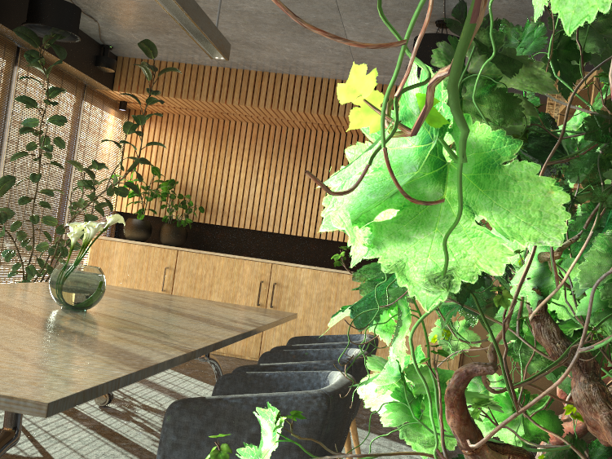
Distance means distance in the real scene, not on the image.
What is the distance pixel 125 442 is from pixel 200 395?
1.81 m

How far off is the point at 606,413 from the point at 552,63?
48 cm

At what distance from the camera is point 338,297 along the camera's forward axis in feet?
29.2

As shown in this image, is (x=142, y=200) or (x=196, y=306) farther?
(x=142, y=200)

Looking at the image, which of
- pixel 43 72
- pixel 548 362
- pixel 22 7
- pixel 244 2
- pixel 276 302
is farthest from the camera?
pixel 276 302

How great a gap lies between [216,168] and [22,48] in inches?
124

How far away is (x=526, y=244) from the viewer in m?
0.30

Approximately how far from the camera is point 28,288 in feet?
15.6

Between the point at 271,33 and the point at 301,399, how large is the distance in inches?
206

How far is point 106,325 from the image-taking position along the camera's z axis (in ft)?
11.3

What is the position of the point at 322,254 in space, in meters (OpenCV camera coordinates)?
(0.22, 0.34, 9.78)

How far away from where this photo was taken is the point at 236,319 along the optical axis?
14.9 feet

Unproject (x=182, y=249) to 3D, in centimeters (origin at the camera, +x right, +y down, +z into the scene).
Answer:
(-156, 25, 922)

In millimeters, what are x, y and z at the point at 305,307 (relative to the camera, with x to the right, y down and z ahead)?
(-9, 972, 8955)

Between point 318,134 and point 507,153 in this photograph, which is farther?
point 318,134

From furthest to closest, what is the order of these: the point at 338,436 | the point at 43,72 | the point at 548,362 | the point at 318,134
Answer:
1. the point at 318,134
2. the point at 43,72
3. the point at 338,436
4. the point at 548,362

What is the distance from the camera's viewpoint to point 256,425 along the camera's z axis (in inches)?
98.6

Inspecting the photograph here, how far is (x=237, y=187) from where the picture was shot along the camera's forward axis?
9.80 meters

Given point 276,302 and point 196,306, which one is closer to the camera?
point 196,306

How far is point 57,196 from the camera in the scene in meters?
8.67

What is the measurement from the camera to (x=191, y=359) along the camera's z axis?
119 inches

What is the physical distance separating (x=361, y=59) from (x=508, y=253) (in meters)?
7.48

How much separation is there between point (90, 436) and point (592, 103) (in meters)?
3.90
